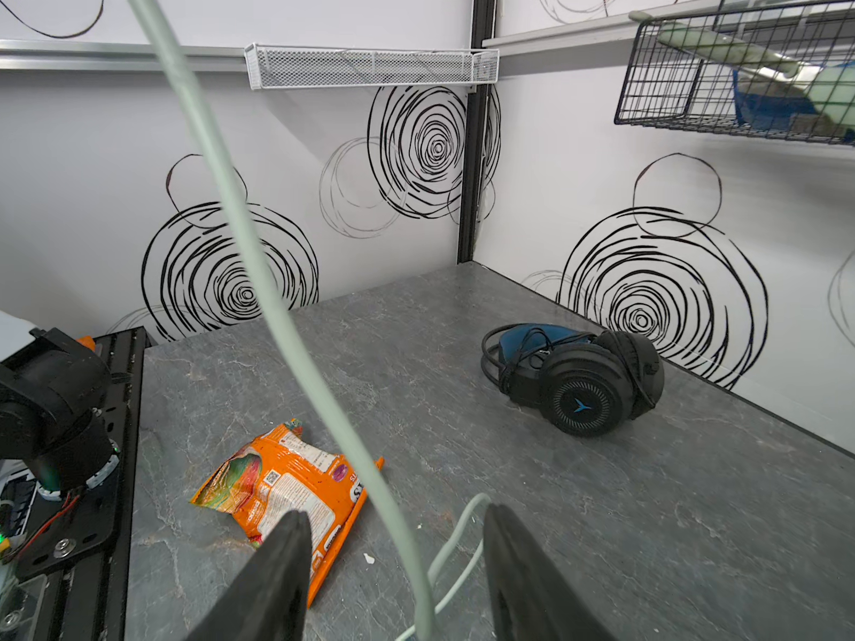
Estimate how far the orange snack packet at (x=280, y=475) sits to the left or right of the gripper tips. 10.4 centimeters to the left
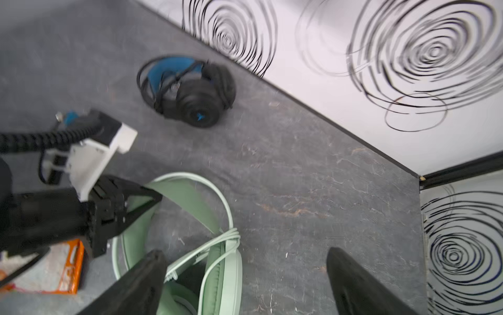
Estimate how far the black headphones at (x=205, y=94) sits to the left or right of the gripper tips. 7.6 centimeters to the left
